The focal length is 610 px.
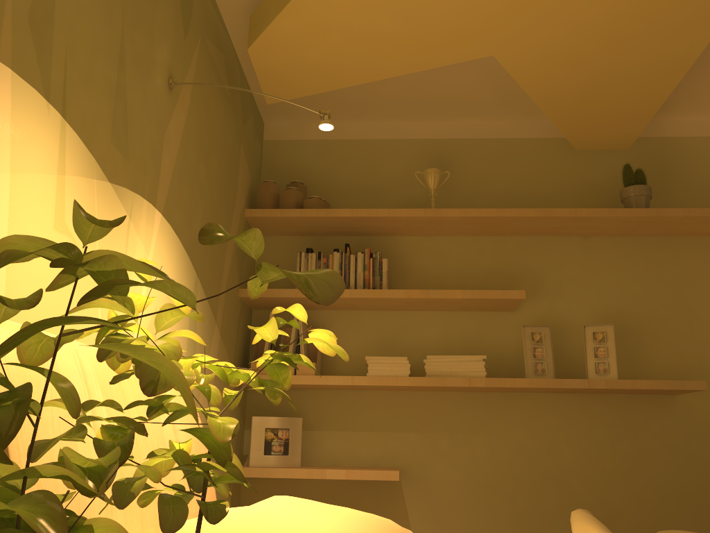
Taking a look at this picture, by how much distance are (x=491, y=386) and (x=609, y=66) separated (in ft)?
4.64

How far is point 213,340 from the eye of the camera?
2467 millimetres

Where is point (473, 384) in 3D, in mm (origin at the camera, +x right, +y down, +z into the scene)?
(527, 520, 2723)

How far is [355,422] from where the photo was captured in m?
3.00

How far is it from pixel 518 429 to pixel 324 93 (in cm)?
192

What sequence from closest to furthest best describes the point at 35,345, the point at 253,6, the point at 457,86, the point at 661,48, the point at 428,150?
the point at 35,345, the point at 661,48, the point at 253,6, the point at 457,86, the point at 428,150

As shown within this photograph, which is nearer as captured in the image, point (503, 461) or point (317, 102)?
point (503, 461)

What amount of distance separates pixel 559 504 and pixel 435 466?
590 mm

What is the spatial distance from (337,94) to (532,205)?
1174 mm

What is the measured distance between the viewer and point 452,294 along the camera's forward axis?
9.31 feet

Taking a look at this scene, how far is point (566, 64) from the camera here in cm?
244

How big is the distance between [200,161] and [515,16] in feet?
4.10

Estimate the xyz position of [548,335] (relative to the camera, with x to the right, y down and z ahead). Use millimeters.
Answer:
(915, 327, 2914)

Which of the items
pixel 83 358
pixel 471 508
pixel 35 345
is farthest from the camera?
pixel 471 508

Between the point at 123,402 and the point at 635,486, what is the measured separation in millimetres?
2453

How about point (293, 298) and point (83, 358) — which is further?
point (293, 298)

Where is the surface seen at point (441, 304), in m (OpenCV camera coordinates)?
(0.42, 0.18, 2.96)

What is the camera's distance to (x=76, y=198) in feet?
4.54

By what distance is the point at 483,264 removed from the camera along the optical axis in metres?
3.18

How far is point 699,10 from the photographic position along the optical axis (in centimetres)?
213

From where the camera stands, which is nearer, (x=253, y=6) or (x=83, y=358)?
(x=83, y=358)

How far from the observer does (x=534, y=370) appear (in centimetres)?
285

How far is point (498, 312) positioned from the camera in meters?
3.10
